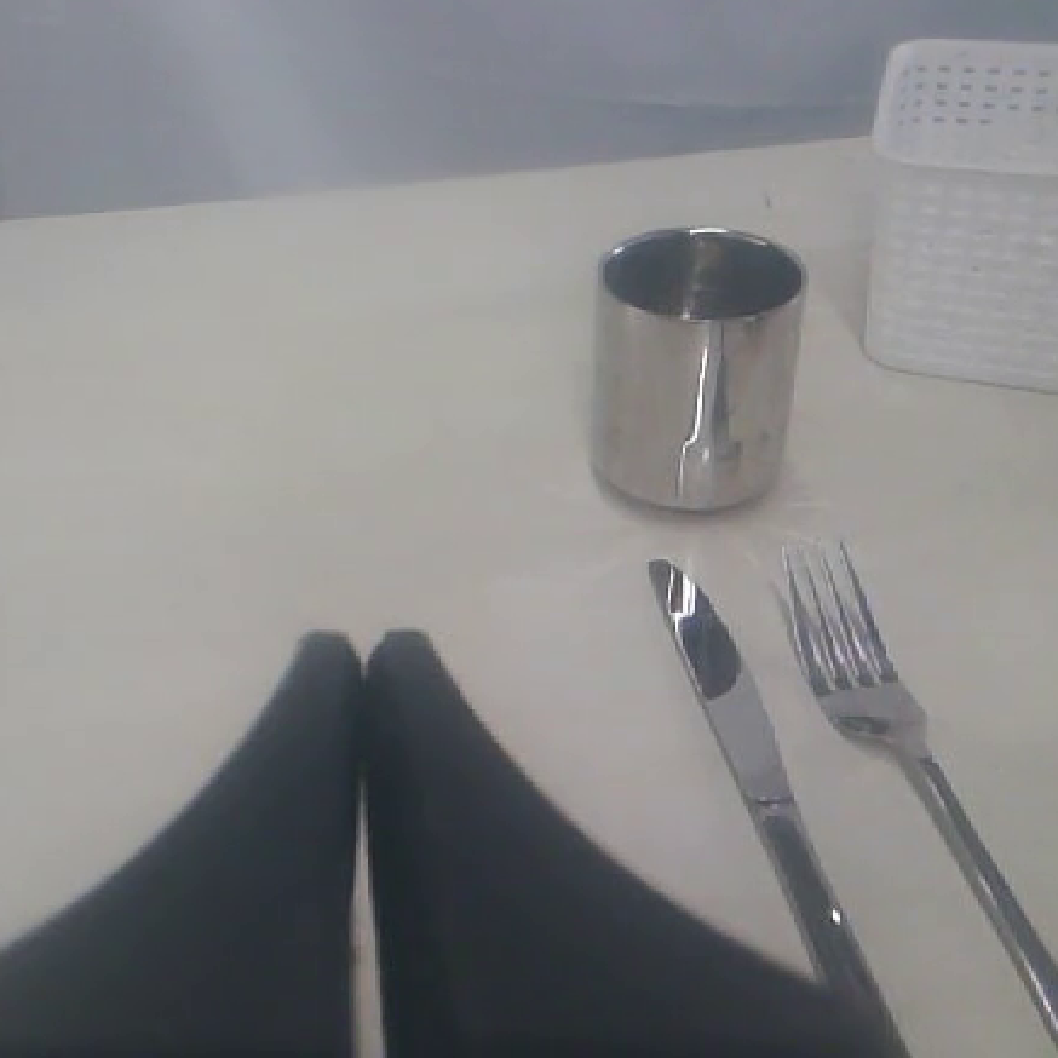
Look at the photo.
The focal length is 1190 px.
(1) The knife at pixel <717, 669> needs to end up where the cup at pixel <727, 369> is; how far left/right, up/down and forward/back should it go by the camera's axes?
(a) right 1.2 centimeters, down 9.1 centimeters, forward 3.0 centimeters
(b) right 1.2 centimeters, up 9.1 centimeters, forward 3.0 centimeters
Solution: (b) right 1.2 centimeters, up 9.1 centimeters, forward 3.0 centimeters
(2) Is the cup narrow enough to fit between the fingers when they open to 5 centimeters?
(a) Yes
(b) No
Solution: (b) No
